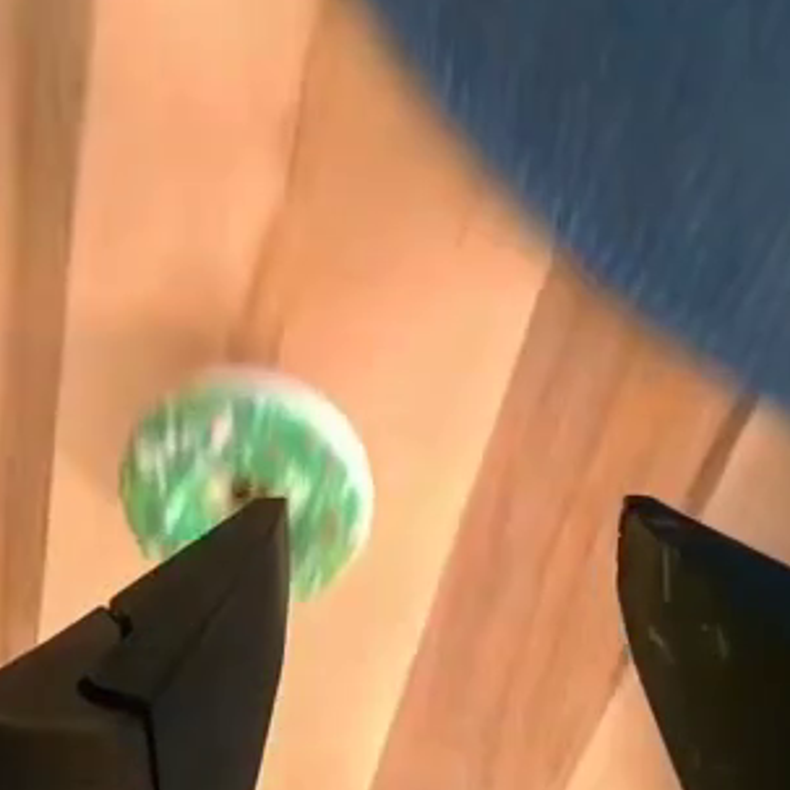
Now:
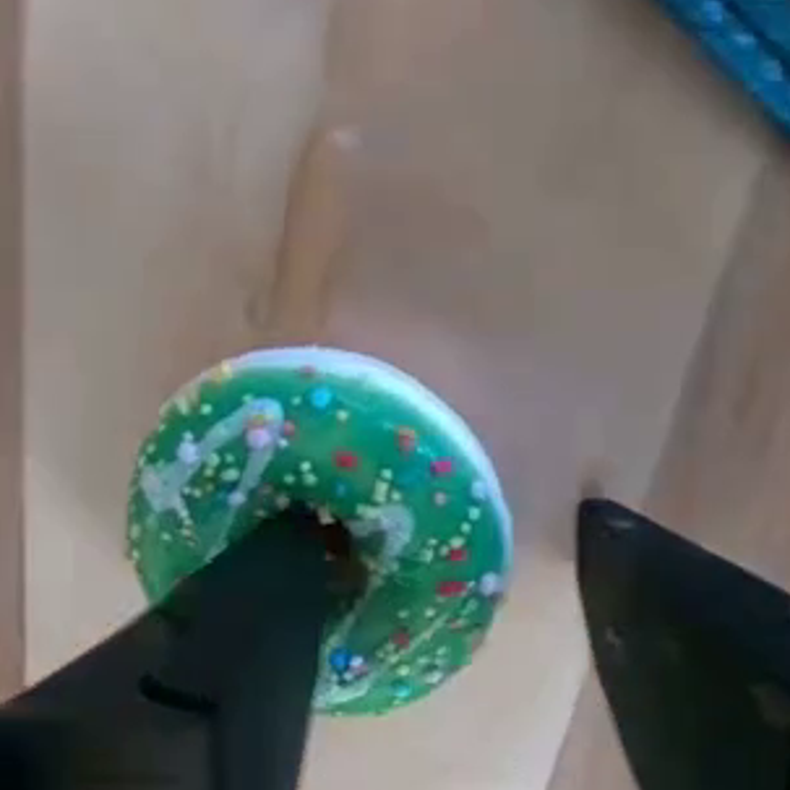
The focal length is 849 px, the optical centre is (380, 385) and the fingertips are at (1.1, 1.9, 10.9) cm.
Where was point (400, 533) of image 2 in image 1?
[302, 495]
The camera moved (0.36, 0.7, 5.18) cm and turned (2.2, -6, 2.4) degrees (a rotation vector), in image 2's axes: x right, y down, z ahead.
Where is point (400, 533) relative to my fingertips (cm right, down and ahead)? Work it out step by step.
In image 1: (302, 495)
Lens distortion: too large to triangulate
Depth ≈ 9.3 cm
Right of the camera = (x - centre x) * depth / focal length = (400 - 380) * 9.3 / 849 = 0.2 cm
Down from the camera = (y - centre y) * depth / focal length = (533 - 385) * 9.3 / 849 = 1.6 cm
Offset = (right, down, depth) - fingertips = (0.2, 1.6, 9.3) - (1.1, 1.9, 10.9) = (-0.9, -0.3, -1.6) cm
Would the fingertips close on that exact spot? yes
